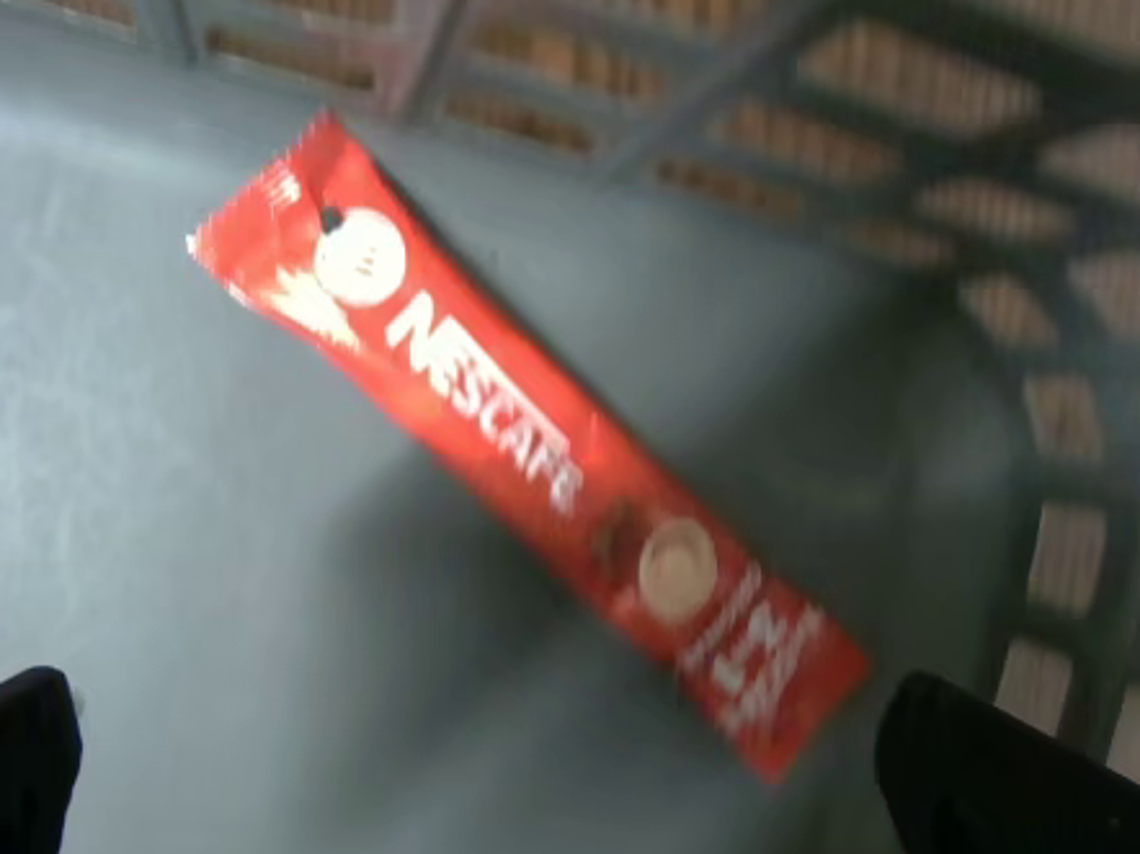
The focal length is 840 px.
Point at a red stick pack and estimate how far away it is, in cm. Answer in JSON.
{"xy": [315, 246], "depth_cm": 14.6}
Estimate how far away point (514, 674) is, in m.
0.167
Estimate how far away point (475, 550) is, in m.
0.163
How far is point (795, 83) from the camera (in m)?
0.127
